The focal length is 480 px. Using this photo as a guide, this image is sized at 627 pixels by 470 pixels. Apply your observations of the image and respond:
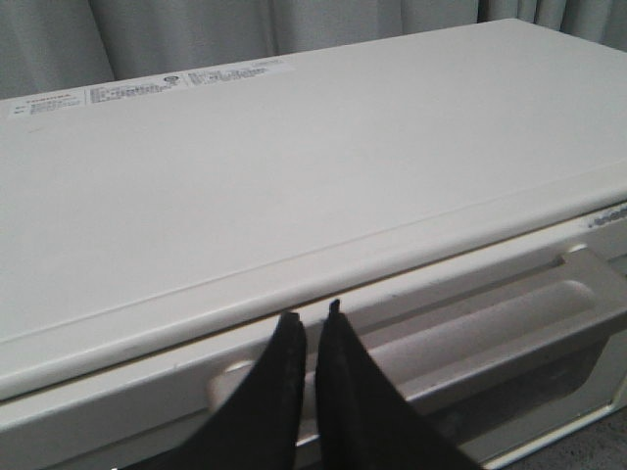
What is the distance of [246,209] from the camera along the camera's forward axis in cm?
20.4

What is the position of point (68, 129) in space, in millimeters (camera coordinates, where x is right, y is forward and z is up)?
(-141, 280, 49)

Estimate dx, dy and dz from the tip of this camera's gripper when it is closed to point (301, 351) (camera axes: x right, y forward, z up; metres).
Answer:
(-0.002, -0.021, 0.006)

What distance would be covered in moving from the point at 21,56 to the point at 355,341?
0.41 meters

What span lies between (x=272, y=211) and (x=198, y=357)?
0.235 feet

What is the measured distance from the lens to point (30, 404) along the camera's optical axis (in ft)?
0.45

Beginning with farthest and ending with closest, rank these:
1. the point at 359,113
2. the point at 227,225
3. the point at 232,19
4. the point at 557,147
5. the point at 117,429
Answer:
1. the point at 232,19
2. the point at 359,113
3. the point at 557,147
4. the point at 227,225
5. the point at 117,429

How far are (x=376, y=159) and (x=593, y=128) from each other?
0.11 metres

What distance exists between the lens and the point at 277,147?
0.814 feet

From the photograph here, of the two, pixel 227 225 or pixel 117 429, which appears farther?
pixel 227 225

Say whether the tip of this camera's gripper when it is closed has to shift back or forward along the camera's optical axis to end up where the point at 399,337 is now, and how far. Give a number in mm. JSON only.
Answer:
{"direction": "forward", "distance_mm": 48}

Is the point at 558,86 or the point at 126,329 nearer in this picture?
the point at 126,329

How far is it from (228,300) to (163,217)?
6.1cm

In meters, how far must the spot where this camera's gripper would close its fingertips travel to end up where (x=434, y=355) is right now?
0.06

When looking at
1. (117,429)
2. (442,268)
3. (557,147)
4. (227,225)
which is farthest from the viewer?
(557,147)

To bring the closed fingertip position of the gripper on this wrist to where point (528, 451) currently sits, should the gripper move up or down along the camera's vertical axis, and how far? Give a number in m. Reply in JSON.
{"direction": "down", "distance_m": 0.088}

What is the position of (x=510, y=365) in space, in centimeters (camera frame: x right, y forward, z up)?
(6.4, 15.7, -4.9)

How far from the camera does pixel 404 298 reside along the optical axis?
0.549ft

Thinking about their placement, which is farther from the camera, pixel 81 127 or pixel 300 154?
pixel 81 127

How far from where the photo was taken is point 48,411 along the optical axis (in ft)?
0.45

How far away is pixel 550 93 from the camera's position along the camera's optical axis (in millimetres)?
285

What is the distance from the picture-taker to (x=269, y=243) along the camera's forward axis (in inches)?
7.24

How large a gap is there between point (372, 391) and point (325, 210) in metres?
0.12

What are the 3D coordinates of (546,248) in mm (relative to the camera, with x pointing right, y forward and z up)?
(88, 185, -12)

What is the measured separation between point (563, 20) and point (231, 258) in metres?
0.62

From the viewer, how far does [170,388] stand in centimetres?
14.9

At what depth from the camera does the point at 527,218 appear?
0.622ft
